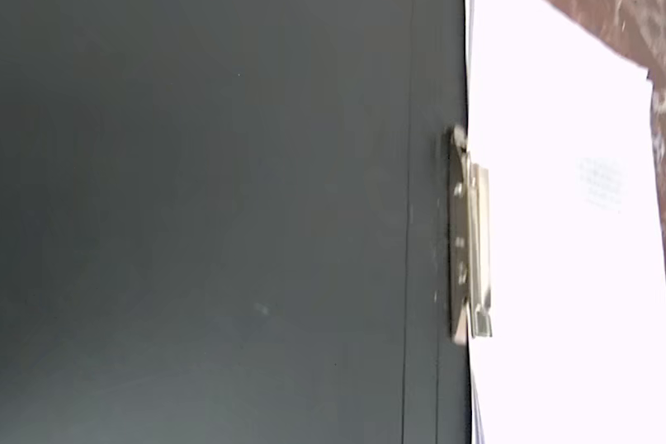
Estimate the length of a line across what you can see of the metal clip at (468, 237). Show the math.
Actual size ≈ 9.1 cm
Edges: (466, 140), (471, 336)
Size in the image = √((471 - 466)² + (336 - 140)²) = 196 px
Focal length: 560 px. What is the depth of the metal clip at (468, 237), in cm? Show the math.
Distance from the camera = focal length × actual size / size in the image = 560 × 9.1 / 196 = 26.0 cm
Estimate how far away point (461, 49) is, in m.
0.31
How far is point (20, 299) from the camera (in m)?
0.16
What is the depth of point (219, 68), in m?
0.21
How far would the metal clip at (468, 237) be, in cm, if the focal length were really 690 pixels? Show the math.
Distance from the camera = focal length × actual size / size in the image = 690 × 9.1 / 196 = 32.0 cm
